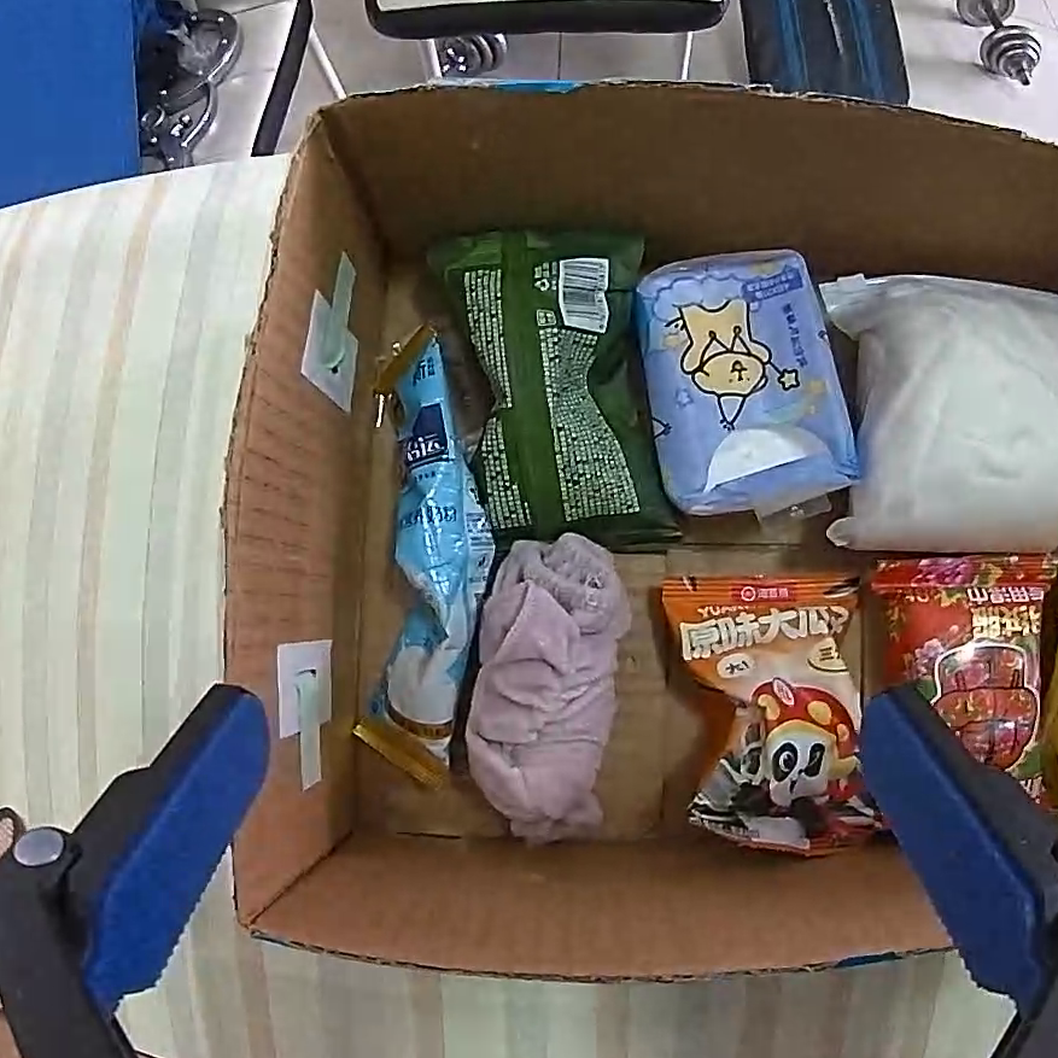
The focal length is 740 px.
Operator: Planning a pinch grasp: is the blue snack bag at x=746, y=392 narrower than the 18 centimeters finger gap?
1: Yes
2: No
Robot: 1: Yes
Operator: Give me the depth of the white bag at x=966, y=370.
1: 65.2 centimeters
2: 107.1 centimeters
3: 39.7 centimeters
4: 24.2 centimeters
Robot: 4: 24.2 centimeters
